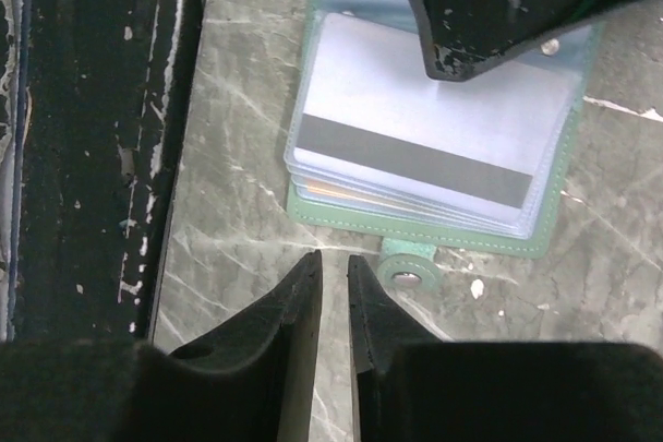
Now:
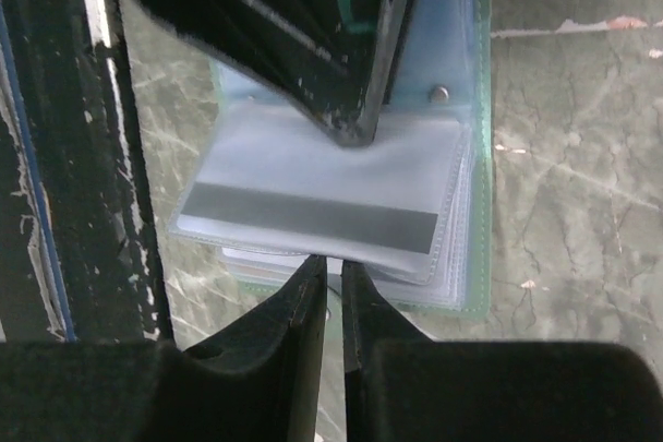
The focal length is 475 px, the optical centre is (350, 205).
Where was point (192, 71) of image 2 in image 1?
[286, 30]
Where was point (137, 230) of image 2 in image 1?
[153, 174]
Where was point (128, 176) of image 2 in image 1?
[161, 113]
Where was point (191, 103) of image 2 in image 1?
[272, 61]
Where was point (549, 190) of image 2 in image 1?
[588, 236]
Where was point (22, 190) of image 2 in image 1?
[0, 90]
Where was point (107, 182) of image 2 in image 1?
[129, 112]
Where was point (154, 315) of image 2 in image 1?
[141, 267]
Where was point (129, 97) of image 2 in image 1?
[193, 30]
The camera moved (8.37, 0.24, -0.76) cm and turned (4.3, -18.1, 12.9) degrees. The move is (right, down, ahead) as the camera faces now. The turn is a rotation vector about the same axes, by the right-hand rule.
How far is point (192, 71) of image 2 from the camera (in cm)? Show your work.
In image 1: (286, 30)
Lens distortion: small
Corrected for the turn = (286, 30) rotated by (-4.3, 18.1, -12.9) degrees = (403, 71)
Shift in x = 403 - 192 = 211 px
Pixels from centre = 403 - 350 = 53 px
Depth = (focal length * move right - pixels from centre * move ahead) / shift = (475 * 8.37 - 53 * (-0.76)) / 211 = (3975.75 - (-40.28)) / 211 = 4016.03 / 211 = 19.0 cm
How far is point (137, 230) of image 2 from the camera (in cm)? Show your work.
In image 1: (153, 174)
Lens distortion: small
Corrected for the turn = (153, 174) rotated by (-4.3, 18.1, -12.9) degrees = (314, 236)
Shift in x = 314 - 137 = 177 px
Pixels from centre = 314 - 350 = -36 px
Depth = (focal length * move right - pixels from centre * move ahead) / shift = (475 * 8.37 - (-36) * (-0.76)) / 177 = (3975.75 - 27.36) / 177 = 3948.39 / 177 = 22.3 cm
